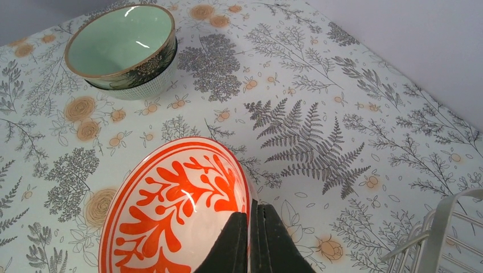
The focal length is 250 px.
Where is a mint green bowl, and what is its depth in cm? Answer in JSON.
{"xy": [121, 48], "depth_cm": 30.4}
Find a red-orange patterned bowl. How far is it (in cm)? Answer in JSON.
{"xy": [181, 193], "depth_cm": 19.7}
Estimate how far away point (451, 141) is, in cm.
26.4
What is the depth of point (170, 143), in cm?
18.2
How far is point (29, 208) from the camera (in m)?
0.258
